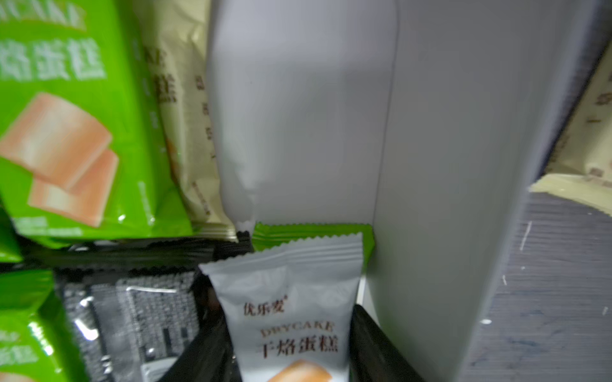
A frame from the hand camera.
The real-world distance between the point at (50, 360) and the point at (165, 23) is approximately 11.6 centimeters.
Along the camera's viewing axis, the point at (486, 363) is 14.3 centimeters out.
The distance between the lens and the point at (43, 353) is 7.6 centimeters.
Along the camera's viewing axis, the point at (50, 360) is 7.7 centimeters out.
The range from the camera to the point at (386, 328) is 8.6 centimeters.
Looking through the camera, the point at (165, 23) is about 6.6 centimeters away.
